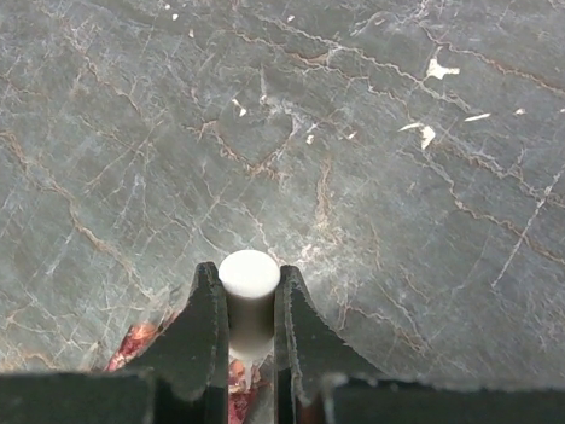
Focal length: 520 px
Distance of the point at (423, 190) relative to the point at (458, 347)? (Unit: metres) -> 0.05m.
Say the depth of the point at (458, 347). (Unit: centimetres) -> 17cm.
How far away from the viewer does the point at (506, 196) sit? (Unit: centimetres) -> 17cm.
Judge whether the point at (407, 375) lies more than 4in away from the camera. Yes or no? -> Yes.
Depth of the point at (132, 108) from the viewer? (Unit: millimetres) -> 228mm.
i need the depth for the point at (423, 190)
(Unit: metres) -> 0.18m.
